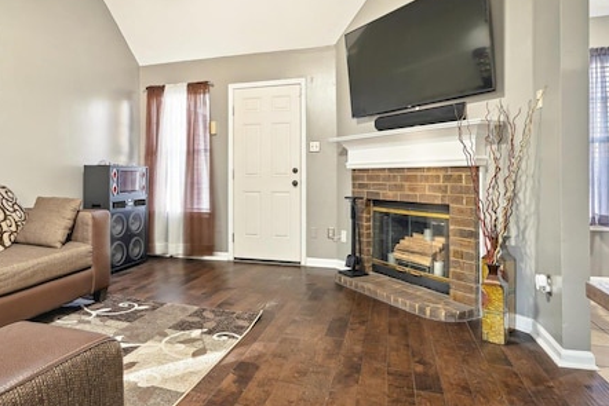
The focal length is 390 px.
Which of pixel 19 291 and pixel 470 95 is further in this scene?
pixel 470 95

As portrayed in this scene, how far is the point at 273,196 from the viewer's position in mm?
4372

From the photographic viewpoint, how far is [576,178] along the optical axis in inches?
85.8

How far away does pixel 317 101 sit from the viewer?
4.21 meters

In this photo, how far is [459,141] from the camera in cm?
281

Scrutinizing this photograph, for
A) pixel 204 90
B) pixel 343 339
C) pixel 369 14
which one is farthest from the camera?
pixel 204 90

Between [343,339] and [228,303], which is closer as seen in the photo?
[343,339]

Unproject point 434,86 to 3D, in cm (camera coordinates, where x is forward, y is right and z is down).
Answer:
(294, 93, -86)

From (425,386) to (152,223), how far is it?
363 centimetres

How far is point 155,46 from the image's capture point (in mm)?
4385

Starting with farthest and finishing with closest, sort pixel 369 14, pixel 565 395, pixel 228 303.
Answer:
1. pixel 369 14
2. pixel 228 303
3. pixel 565 395

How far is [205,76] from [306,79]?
3.99 ft

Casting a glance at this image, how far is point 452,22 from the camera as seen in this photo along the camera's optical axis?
2758 millimetres

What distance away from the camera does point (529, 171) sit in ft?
8.05

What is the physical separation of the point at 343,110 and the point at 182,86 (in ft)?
6.39

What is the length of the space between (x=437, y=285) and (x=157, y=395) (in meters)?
2.20

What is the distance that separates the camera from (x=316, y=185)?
13.9ft

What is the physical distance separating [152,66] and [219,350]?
379cm

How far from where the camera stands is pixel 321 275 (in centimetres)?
390

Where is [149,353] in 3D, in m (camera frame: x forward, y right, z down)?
(2.05, -0.85, 0.81)

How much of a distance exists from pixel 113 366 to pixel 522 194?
2457 mm

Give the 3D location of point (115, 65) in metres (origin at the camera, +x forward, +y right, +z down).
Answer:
(4.14, -2.19, -1.59)

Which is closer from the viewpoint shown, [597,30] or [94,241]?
[94,241]
